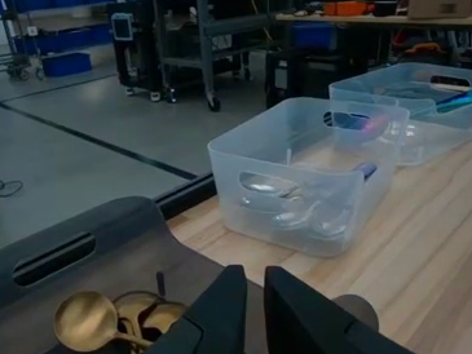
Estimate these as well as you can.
left or right of the gripper, the gold spoon seen at (x=85, y=318)?
=> left
How far forward must the end effector still travel before its fingertips draw level with the gold spoon seen at (x=85, y=318), in cm?
=> 12.6
vertical offset of the gold spoon seen at (x=85, y=318) from the tool axis in the gripper's frame, in cm? Count down as positive.
=> 9.3
